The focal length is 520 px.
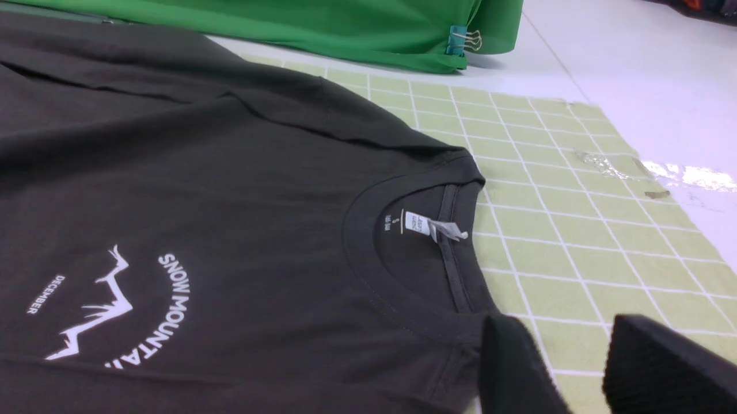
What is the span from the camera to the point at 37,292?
267 millimetres

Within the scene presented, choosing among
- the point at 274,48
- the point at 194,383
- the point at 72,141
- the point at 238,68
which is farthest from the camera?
the point at 274,48

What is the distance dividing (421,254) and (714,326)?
0.626 ft

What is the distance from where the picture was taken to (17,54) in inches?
16.73

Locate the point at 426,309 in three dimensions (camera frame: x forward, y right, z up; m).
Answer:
(0.303, 0.027, -0.054)

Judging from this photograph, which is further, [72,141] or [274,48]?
[274,48]

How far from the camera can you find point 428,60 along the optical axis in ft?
2.046

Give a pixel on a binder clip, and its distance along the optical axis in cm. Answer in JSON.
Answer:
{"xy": [464, 38], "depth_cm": 63.0}

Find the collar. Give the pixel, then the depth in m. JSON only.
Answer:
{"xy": [414, 230], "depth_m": 0.358}

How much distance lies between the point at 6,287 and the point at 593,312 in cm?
33.1

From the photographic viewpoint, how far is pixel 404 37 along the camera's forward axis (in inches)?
24.93

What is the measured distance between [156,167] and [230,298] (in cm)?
14.2

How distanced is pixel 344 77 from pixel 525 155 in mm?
218

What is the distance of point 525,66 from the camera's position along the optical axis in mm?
669

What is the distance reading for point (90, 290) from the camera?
27.5 centimetres

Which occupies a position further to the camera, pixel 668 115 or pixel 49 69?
pixel 668 115

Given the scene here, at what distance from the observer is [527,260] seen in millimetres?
360

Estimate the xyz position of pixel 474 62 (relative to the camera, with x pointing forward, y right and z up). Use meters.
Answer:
(0.664, 0.121, 0.196)

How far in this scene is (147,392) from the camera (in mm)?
237
